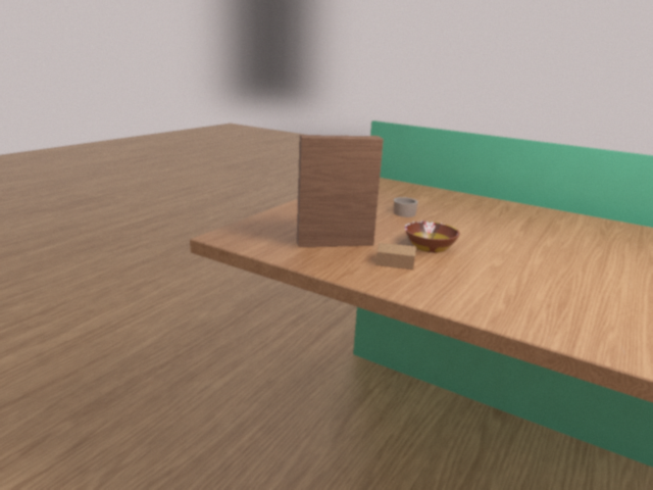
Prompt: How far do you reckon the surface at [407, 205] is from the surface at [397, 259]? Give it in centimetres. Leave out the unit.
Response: 29.9

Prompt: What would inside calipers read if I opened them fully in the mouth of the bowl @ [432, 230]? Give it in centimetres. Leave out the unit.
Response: 9.9

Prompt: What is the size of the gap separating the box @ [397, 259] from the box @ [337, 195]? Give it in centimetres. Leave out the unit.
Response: 5.1

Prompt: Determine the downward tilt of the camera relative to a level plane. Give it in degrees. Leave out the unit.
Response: 21

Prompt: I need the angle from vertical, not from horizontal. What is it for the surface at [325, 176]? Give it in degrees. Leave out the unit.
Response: 0

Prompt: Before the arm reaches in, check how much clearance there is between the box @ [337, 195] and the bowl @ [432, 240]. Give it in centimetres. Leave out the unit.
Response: 5.9

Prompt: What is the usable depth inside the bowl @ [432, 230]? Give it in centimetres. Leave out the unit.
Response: 3.1

